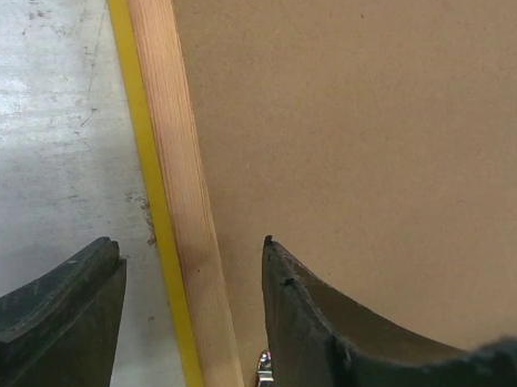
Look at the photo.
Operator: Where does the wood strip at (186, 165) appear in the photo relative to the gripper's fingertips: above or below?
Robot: above
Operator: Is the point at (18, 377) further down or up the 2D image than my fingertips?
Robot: down
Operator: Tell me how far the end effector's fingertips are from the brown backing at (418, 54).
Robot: 14.3 cm
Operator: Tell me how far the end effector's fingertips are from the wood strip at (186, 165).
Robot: 3.1 cm
